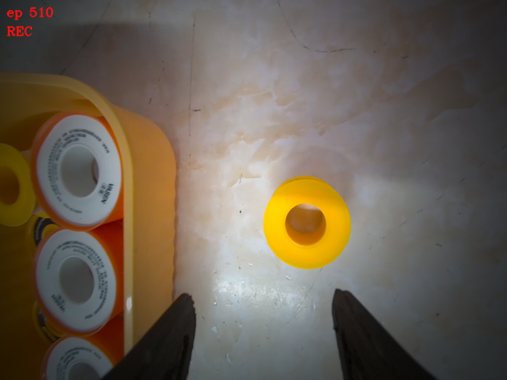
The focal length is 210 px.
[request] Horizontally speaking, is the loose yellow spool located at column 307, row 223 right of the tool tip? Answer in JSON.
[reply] {"estimate": true}
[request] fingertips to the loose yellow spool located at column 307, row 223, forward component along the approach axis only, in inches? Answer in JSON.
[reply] {"estimate_in": 3.0}
